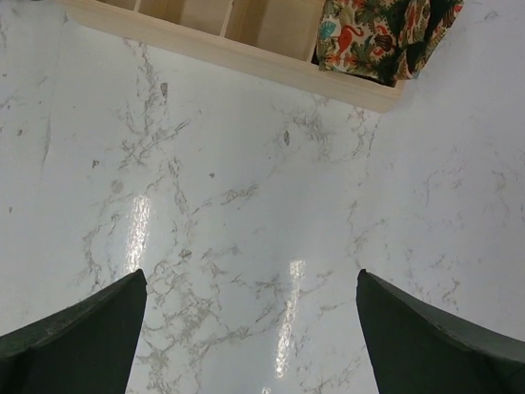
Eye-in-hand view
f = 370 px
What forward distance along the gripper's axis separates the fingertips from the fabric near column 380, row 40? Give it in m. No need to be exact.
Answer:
0.21
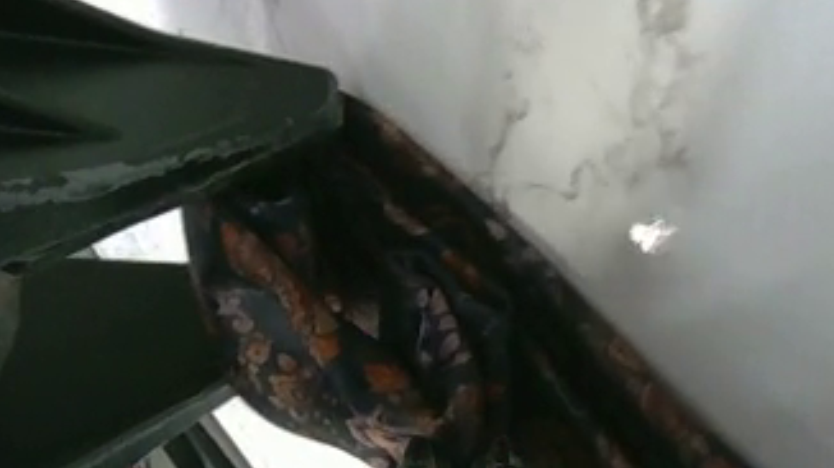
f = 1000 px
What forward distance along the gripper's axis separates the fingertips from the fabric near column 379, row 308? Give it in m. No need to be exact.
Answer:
0.02
